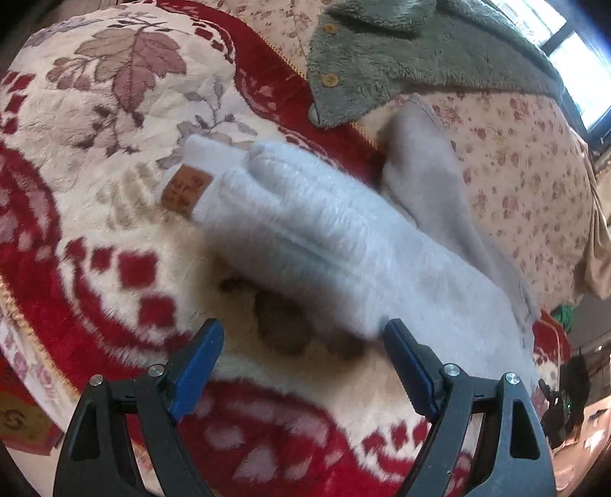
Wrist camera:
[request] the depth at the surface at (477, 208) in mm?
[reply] 388 millimetres
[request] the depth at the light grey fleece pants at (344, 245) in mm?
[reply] 109 millimetres
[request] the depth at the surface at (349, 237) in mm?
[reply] 109 millimetres
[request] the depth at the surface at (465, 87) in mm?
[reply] 294 millimetres
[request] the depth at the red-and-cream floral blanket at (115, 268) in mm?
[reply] 119 millimetres
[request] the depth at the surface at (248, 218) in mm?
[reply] 110 millimetres
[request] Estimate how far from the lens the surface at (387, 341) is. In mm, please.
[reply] 109 millimetres
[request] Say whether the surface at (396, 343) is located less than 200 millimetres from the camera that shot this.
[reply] yes
